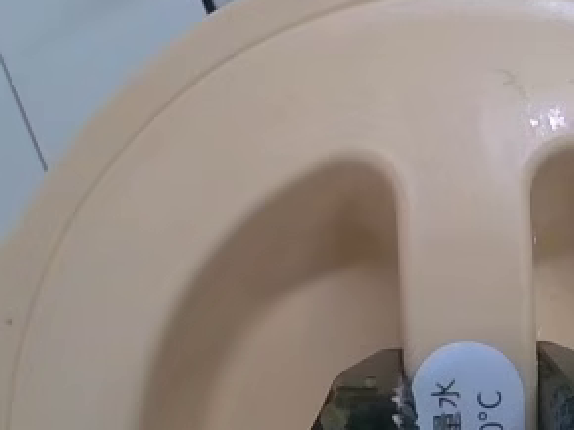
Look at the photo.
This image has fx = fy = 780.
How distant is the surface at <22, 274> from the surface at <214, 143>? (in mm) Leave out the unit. 30
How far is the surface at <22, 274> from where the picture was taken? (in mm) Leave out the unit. 107
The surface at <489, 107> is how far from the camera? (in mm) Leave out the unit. 102
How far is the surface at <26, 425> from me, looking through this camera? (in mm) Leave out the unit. 103
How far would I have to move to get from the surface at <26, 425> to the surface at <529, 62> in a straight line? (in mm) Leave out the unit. 81
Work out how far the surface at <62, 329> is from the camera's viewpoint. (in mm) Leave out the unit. 104
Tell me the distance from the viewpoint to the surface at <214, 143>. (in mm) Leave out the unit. 107
